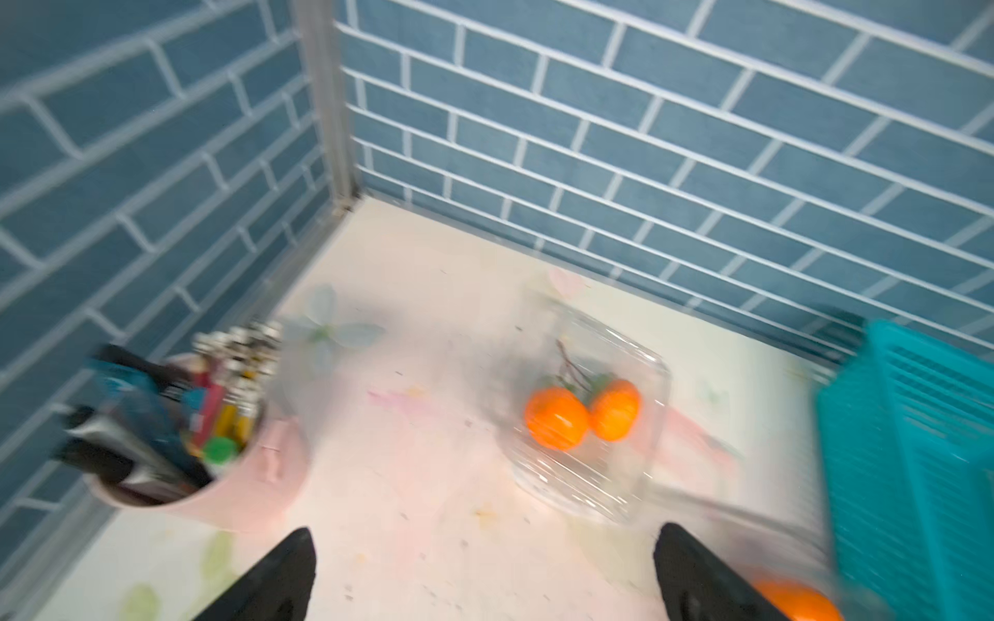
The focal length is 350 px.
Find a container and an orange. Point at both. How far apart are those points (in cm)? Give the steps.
Container: at (591, 479), depth ≈ 35.4 cm
Orange: at (557, 415), depth ≈ 33.0 cm
Difference across the image ≈ 7.8 cm
Depth difference = 35.4 - 33.0 = 2.4 cm
Total distance = sqrt(difference across the image^2 + depth difference^2) = sqrt(7.8^2 + 2.4^2) = 8.2 cm
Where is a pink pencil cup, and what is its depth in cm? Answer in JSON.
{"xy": [250, 497], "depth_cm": 23.9}
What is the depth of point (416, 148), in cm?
42.6
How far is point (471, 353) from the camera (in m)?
0.410
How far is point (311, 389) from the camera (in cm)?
35.9
